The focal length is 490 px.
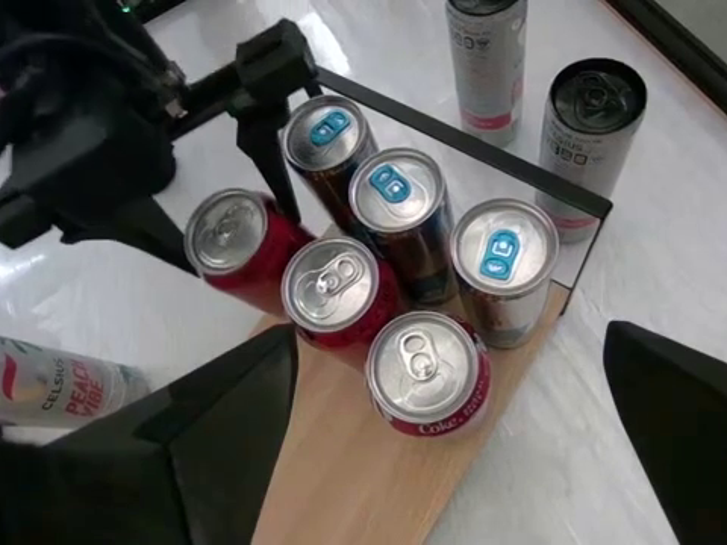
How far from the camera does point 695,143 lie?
0.408 metres

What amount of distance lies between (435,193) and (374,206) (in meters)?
0.033

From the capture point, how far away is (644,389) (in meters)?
0.091

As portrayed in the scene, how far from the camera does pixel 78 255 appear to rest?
1.785 ft

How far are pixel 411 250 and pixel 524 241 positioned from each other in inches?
2.46

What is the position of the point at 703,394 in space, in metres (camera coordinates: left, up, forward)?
(-0.055, -0.020, 0.075)

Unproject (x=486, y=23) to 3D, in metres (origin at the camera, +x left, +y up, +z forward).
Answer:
(-0.083, 0.168, 0.325)

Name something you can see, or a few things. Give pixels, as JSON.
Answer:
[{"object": "black wire rail", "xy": [467, 144]}]

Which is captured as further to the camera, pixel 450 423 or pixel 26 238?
pixel 26 238

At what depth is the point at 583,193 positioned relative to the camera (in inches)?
9.21

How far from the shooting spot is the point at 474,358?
0.765 feet

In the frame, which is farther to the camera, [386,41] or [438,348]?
[386,41]

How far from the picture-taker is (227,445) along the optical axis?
7.3 cm

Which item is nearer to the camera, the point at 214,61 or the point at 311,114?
the point at 311,114

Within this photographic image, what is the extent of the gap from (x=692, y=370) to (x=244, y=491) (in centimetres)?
7.8

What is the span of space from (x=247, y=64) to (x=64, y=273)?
410 mm

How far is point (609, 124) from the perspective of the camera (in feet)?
0.889

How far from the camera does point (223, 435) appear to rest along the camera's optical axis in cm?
7.2
